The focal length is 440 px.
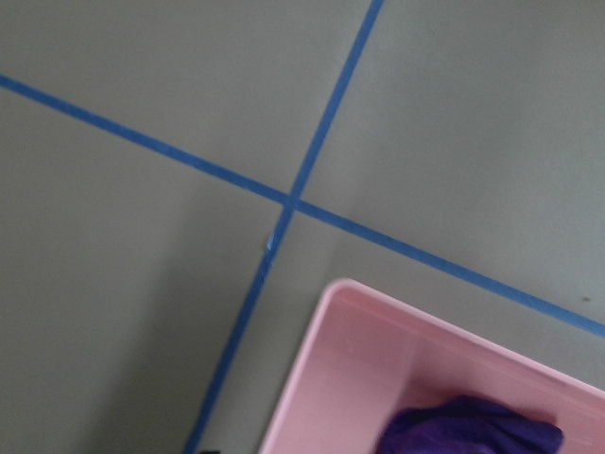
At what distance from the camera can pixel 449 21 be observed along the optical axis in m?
0.397

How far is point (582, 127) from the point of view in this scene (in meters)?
0.385

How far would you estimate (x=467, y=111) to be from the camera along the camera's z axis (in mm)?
385

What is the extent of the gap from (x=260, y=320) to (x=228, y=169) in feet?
0.426

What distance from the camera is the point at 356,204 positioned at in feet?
1.222

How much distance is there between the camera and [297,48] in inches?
15.39

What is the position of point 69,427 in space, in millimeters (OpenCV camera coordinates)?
(-186, 160, 345)

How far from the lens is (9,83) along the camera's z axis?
38.3 centimetres

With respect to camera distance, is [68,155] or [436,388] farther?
[68,155]

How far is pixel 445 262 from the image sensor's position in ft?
1.204

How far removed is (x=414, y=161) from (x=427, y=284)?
10.6 cm

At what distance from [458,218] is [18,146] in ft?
1.256

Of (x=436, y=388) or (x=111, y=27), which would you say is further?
(x=111, y=27)

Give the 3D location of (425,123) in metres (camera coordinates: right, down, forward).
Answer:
(0.107, -0.089, 0.383)

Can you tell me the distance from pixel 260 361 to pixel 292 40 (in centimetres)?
28.0

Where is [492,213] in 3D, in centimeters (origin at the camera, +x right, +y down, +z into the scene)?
(16.2, -1.0, 37.3)

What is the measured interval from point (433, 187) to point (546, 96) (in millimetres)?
134

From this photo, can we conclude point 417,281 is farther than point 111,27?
No

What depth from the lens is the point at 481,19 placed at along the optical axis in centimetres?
39.7

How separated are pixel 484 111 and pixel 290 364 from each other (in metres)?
0.275

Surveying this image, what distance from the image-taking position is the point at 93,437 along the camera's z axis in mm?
344
